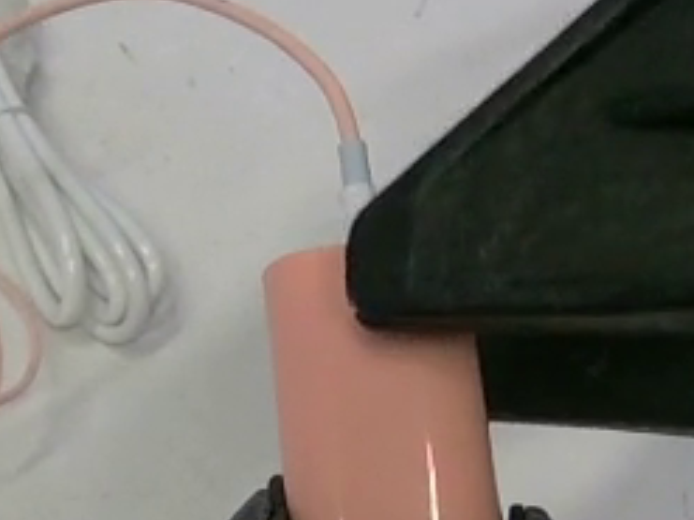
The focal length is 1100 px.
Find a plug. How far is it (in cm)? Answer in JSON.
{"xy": [380, 408], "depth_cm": 13.3}
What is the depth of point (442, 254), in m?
0.12
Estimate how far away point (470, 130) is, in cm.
12.2
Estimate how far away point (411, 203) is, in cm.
12.3
